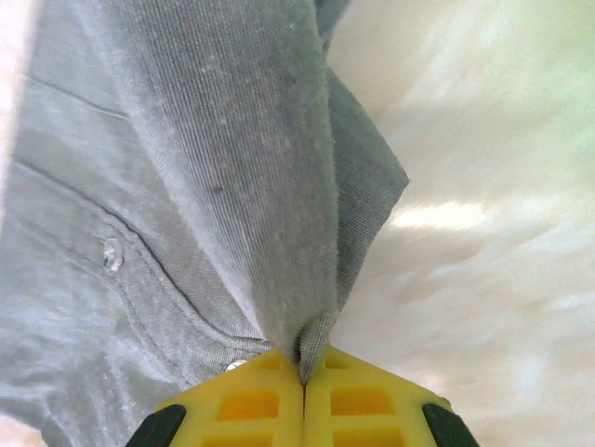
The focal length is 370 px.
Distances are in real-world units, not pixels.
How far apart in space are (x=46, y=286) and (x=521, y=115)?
0.976 feet

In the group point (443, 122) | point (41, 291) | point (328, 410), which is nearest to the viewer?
point (328, 410)

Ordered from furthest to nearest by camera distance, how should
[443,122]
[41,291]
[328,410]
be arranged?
[41,291], [443,122], [328,410]

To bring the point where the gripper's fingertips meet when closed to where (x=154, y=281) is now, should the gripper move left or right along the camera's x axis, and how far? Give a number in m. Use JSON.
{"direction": "left", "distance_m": 0.087}

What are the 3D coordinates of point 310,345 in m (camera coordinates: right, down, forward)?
(0.003, 0.026, 0.082)

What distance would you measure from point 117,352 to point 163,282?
0.057 meters

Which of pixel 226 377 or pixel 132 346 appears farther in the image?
pixel 132 346

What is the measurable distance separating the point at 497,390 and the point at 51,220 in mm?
290

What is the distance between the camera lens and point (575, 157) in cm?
19.4

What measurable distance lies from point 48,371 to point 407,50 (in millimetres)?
295

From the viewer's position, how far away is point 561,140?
0.193 m

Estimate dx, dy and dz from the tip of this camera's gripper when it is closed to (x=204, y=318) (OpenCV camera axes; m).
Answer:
(-0.056, 0.018, 0.123)

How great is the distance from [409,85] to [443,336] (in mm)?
143

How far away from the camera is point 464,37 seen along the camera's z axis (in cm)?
19.3

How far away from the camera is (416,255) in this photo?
0.680 feet

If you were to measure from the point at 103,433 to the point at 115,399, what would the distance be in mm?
23

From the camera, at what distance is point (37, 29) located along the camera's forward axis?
216mm

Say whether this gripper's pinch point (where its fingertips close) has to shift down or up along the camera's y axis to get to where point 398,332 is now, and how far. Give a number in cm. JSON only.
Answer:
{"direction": "down", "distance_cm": 2.6}

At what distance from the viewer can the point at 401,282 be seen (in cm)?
21.0

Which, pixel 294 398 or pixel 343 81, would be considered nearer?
pixel 294 398

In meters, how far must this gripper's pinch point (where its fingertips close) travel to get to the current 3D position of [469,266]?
0.148

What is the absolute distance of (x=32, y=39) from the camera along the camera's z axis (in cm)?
21.7

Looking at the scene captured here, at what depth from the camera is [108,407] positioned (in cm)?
22.9

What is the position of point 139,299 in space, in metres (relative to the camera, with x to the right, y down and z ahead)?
(-0.096, 0.043, 0.220)

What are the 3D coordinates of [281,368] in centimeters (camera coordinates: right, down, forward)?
(-0.4, 3.0, 7.9)

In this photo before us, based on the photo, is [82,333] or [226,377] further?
[82,333]

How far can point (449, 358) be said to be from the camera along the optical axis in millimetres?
212
